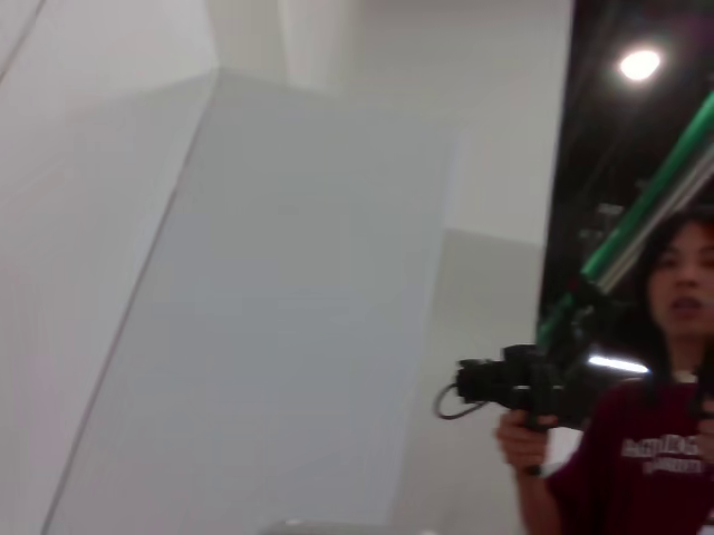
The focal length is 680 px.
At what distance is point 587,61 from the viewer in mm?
4182

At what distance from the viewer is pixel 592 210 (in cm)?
556.3

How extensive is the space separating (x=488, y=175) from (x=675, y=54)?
2329 millimetres

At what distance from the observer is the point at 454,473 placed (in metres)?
1.881

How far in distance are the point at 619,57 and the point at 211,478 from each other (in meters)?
3.992

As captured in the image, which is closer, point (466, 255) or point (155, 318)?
point (155, 318)

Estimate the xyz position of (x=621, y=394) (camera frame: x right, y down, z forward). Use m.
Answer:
(0.487, 0.221, 1.227)

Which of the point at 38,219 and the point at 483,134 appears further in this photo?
the point at 483,134

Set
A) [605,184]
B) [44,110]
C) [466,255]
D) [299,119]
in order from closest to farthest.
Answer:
[44,110]
[299,119]
[466,255]
[605,184]

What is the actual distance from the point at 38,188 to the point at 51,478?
34.3 centimetres

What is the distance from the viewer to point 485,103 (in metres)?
2.432

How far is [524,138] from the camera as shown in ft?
7.751

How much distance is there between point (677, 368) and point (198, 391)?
806 millimetres

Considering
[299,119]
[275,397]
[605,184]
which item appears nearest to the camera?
[275,397]

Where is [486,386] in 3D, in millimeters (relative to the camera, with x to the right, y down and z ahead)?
(210, 177, 1043)

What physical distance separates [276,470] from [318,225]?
1.145 feet

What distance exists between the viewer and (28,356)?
0.697 metres

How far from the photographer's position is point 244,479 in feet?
2.725

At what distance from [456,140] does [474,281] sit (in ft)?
3.615

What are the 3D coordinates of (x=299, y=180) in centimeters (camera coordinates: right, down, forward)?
(-7.5, -13.7, 101.9)

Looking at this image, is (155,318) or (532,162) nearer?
(155,318)

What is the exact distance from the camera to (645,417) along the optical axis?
116.8 cm

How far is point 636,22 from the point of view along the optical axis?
12.498 ft
